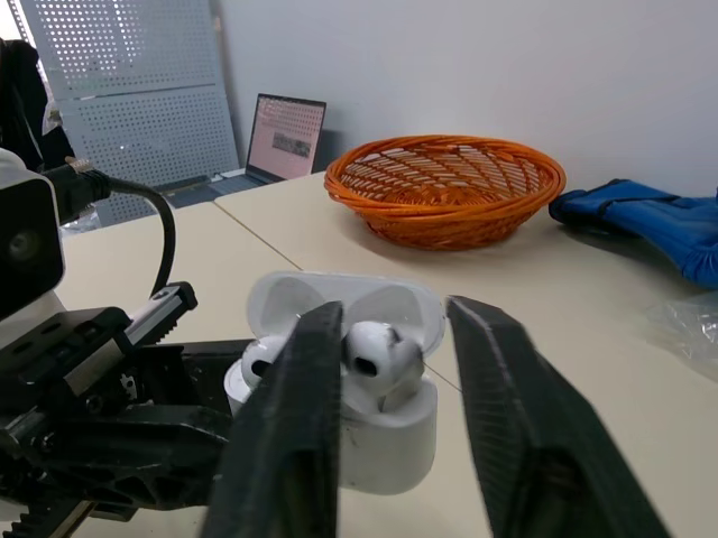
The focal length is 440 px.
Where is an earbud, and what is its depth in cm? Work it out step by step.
Position in the image: (263, 352)
Edges: (244, 378), (273, 335)
Size in pixels = √((273 - 244)² + (378 - 335)²) = 52 px
True size ≈ 1.2 cm
Depth = focal length × true size / size in pixels = 440 × 1.2 / 52 = 10.2 cm
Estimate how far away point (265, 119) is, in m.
1.154
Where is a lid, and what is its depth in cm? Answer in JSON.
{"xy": [283, 296], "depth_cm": 11.7}
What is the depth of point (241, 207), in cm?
66.4
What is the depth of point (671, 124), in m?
0.522
